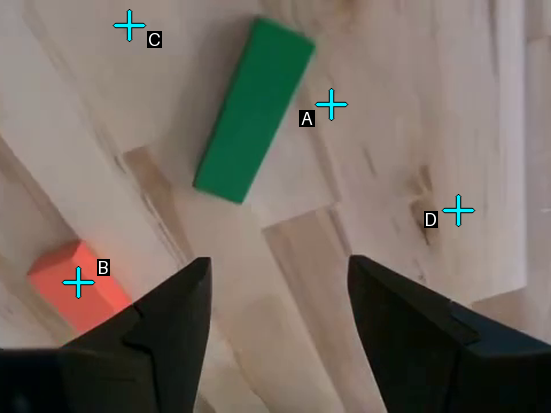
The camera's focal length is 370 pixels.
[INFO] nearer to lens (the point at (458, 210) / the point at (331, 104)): the point at (331, 104)
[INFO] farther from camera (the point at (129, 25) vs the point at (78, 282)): the point at (78, 282)
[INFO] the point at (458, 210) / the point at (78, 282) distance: 20.6 centimeters
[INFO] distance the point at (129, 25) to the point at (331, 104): 9.0 centimeters
